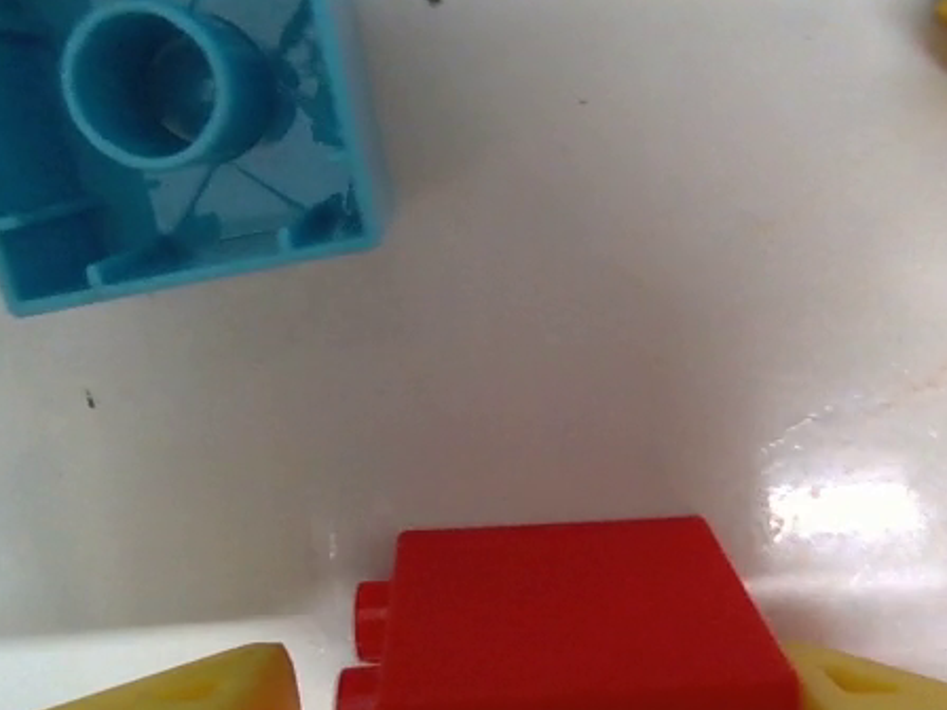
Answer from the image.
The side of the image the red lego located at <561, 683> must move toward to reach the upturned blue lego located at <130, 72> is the left.
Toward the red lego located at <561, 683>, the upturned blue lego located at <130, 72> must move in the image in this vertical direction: down.
